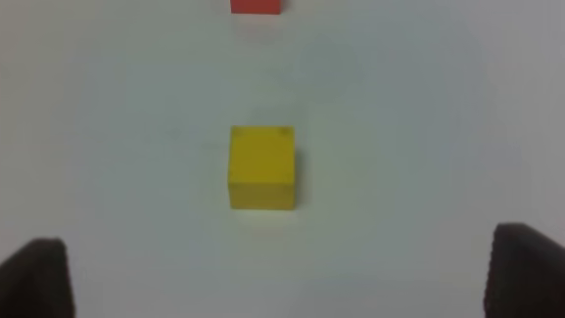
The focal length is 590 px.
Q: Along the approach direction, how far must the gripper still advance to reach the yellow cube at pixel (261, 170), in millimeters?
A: 211
